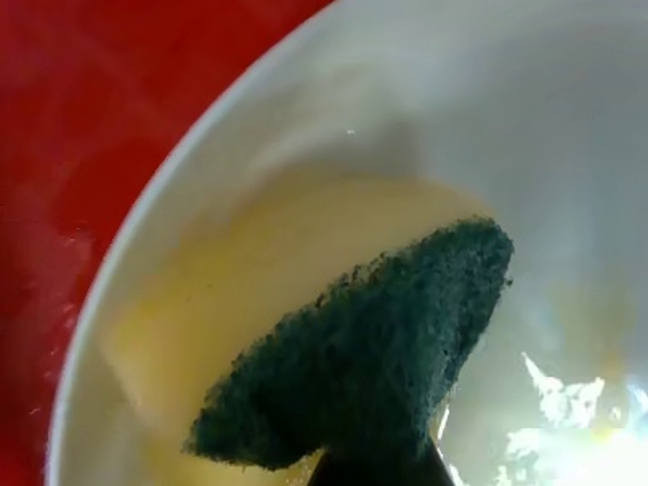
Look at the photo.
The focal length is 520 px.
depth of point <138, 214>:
9 centimeters
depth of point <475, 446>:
10 centimeters
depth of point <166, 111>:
9 centimeters
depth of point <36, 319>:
10 centimeters
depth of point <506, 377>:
10 centimeters
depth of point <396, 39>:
8 centimeters
